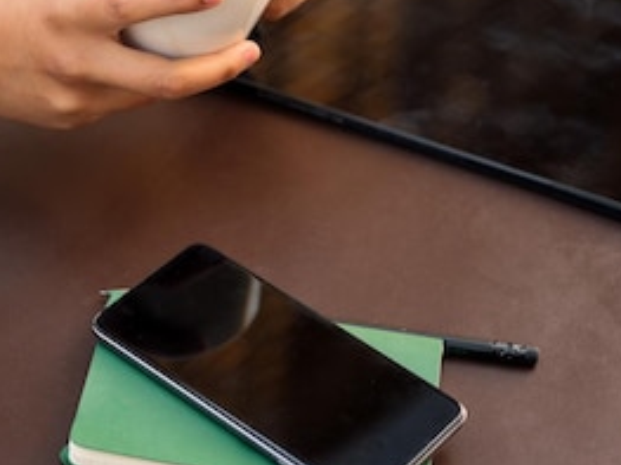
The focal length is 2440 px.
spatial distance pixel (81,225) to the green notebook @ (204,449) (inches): 6
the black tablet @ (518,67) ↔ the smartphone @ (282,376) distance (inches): 10
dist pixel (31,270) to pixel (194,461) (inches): 6
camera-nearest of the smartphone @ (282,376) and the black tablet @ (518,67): smartphone
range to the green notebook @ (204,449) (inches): 39
